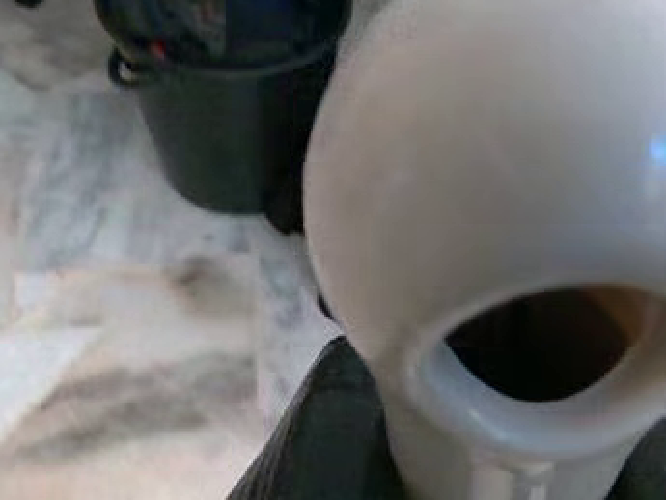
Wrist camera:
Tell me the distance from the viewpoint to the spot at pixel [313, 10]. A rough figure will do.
96 cm
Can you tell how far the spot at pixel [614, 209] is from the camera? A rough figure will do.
5 cm
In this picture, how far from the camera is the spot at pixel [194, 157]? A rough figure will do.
100 cm
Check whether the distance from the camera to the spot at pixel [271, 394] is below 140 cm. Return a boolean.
true
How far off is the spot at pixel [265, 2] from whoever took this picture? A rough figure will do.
94 cm
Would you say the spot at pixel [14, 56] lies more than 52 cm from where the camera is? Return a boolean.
true
